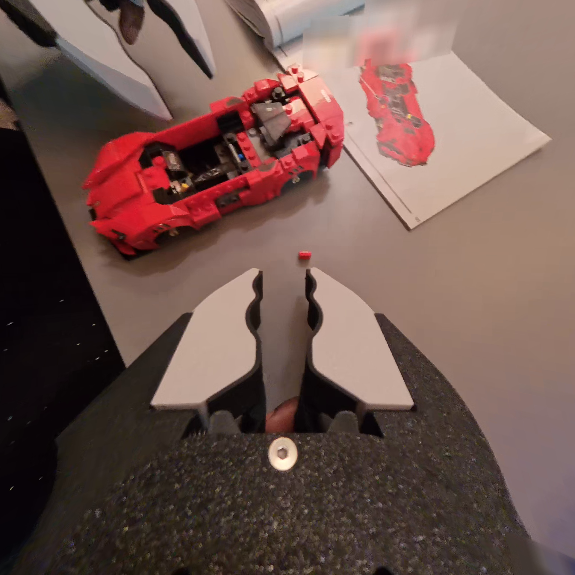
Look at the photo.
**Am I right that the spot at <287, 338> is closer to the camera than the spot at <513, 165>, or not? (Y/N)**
Y.

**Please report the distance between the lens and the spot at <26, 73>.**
19.3 centimetres.

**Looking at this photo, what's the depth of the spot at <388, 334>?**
8.6 centimetres.

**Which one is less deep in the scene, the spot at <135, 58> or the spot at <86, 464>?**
The spot at <86, 464>.

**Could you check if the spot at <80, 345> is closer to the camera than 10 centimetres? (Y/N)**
N.

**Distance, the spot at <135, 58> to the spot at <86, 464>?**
27.8 centimetres.

